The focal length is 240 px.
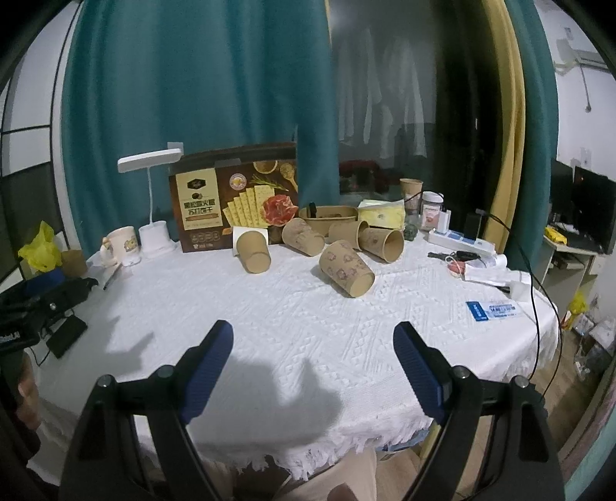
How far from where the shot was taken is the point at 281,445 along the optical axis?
0.18m

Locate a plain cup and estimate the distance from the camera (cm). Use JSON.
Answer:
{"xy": [253, 253], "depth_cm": 46.4}

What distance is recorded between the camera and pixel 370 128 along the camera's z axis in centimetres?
110.8

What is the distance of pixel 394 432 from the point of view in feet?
0.72

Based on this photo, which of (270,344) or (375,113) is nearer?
(270,344)

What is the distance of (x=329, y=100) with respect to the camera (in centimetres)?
52.1

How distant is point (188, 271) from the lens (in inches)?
19.37

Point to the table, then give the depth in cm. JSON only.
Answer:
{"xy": [385, 347], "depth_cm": 29.3}

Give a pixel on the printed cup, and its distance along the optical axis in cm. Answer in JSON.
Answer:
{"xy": [346, 268], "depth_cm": 38.3}

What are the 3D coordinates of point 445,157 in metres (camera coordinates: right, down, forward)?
(0.711, -0.534, 1.021)

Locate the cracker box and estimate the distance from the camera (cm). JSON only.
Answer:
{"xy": [233, 196], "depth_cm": 54.3}

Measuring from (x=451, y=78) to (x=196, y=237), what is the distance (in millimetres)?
1368

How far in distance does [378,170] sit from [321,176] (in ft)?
2.04

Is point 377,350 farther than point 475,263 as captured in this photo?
No

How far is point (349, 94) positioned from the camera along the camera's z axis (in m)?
0.94

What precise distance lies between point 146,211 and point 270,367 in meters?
0.65

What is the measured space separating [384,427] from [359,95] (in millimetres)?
1275

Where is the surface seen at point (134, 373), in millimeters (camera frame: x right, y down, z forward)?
(-249, 162, 232)

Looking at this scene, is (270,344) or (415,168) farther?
(415,168)

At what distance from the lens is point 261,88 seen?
0.54 meters

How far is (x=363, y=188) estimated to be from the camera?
3.544 ft
